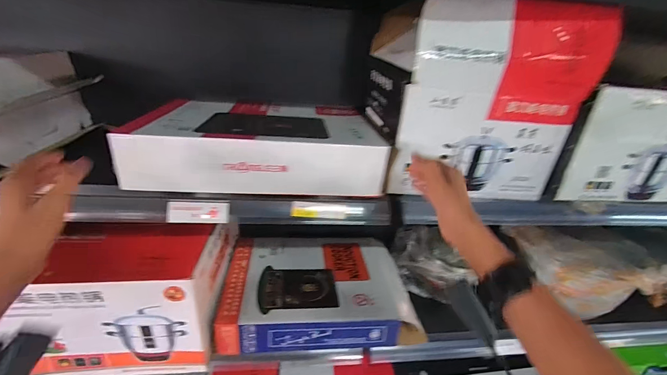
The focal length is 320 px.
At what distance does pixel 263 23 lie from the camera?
3.055 ft

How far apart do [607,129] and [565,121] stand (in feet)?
0.247

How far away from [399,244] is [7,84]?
990 mm

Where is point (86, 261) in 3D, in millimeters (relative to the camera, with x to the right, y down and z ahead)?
(-441, 132, 568)

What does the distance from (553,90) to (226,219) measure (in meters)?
0.627

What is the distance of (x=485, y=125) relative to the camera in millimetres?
570

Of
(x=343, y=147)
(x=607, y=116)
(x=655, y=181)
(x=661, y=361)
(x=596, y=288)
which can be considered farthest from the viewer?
(x=661, y=361)

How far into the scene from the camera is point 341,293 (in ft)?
2.603

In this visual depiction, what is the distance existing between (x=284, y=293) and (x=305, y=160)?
0.401 meters

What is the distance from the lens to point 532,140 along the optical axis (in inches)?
23.46

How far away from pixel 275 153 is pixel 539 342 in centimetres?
41.3

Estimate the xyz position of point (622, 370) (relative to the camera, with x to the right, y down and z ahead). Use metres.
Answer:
(0.250, 0.158, 0.276)

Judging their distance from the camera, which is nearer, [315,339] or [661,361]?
[315,339]

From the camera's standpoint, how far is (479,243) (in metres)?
0.371

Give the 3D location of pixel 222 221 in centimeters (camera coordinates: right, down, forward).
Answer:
(-19.1, 5.8, 54.8)

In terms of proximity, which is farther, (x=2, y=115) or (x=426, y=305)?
(x=426, y=305)

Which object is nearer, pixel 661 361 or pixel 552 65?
pixel 552 65

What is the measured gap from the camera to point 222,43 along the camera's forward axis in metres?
0.940

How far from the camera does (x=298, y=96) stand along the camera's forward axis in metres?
1.035

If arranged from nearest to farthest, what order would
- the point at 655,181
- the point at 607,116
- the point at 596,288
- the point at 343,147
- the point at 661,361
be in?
the point at 343,147 → the point at 607,116 → the point at 655,181 → the point at 596,288 → the point at 661,361

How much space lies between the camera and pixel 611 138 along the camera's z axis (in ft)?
1.927

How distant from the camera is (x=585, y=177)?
2.027 ft

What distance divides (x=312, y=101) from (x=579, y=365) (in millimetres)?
915
